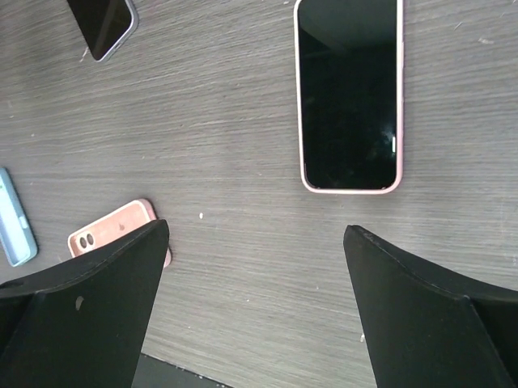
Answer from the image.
<question>So is the pink-rimmed phone at column 349, row 93 closer to the fingertips, or the dark phone at column 102, row 23?
(A) the pink-rimmed phone
(B) the dark phone</question>
<answer>(A)</answer>
